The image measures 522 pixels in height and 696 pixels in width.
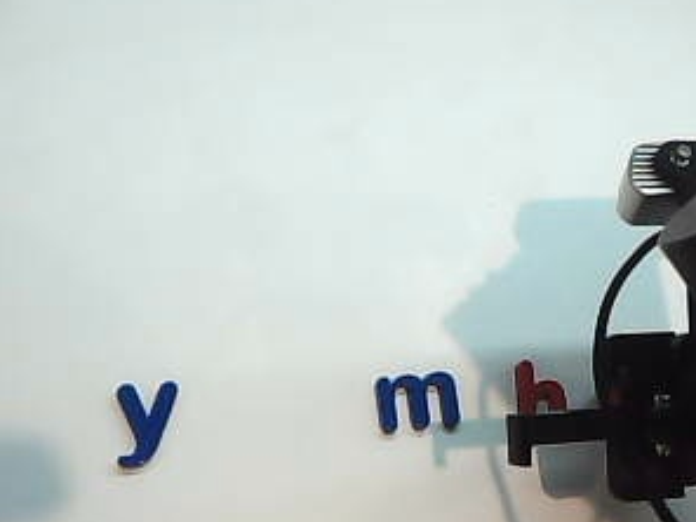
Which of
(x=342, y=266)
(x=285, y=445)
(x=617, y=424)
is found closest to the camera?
(x=617, y=424)

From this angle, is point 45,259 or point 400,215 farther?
point 400,215

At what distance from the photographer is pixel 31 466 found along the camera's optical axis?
414mm

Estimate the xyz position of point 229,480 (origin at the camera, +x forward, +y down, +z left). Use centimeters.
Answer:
(42.3, 8.6, 4.6)

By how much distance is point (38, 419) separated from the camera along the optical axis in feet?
1.38

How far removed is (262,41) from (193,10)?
3.2 centimetres

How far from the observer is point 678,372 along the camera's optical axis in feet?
1.19

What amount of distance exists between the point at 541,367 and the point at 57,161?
221 mm

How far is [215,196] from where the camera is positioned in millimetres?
462

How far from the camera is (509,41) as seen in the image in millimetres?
511

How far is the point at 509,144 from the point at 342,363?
0.436ft

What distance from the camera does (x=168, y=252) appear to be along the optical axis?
45.0 cm

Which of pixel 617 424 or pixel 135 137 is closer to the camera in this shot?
pixel 617 424

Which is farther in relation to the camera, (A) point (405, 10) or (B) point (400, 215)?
(A) point (405, 10)

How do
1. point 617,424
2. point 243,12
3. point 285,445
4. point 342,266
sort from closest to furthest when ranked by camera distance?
point 617,424 → point 285,445 → point 342,266 → point 243,12

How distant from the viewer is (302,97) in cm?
48.4

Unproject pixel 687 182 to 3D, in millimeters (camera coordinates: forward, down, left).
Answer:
(360, -27, -117)

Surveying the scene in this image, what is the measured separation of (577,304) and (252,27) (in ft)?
0.63

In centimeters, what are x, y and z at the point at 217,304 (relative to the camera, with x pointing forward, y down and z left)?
(44.5, 1.8, 5.3)

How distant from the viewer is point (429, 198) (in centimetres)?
47.7

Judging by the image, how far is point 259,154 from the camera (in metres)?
0.47

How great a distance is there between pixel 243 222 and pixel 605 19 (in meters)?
0.21

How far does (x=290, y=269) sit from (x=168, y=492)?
0.10m
